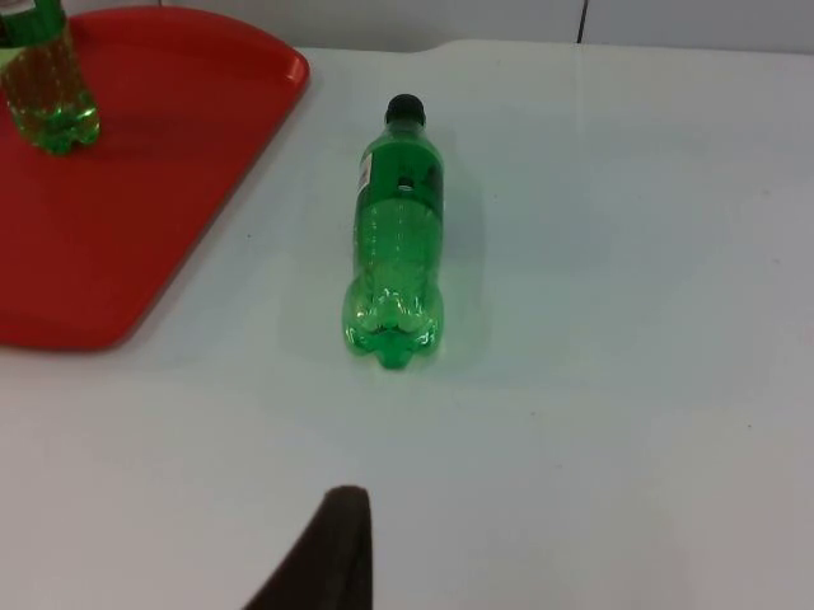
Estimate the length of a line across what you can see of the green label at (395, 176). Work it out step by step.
Actual span ~ 5.4 cm
Edge pixels: (361, 173), (441, 182)
Apparent span = sqrt((441 - 361)**2 + (182 - 173)**2) = 81 px
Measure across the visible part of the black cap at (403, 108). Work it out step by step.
Actual span ~ 2.7 cm
Edge pixels: (389, 108), (424, 110)
Apparent span = sqrt((424 - 389)**2 + (110 - 108)**2) = 35 px
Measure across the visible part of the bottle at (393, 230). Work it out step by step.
Actual span ~ 5.6 cm
Edge pixels: (355, 230), (441, 231)
Apparent span = sqrt((441 - 355)**2 + (231 - 230)**2) = 86 px
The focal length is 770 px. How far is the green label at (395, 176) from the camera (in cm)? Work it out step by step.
Depth = focal length * actual span / apparent span = 770 * 5.4 / 81 = 51.3 cm
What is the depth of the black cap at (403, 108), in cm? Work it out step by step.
Depth = focal length * actual span / apparent span = 770 * 2.7 / 35 = 59.4 cm
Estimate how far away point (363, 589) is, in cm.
9.6
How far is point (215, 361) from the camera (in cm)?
48.9
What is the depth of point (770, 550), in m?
0.41
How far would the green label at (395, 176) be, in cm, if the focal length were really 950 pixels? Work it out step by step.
Depth = focal length * actual span / apparent span = 950 * 5.4 / 81 = 63.3 cm
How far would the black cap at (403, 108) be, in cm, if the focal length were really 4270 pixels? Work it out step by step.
Depth = focal length * actual span / apparent span = 4270 * 2.7 / 35 = 329.4 cm
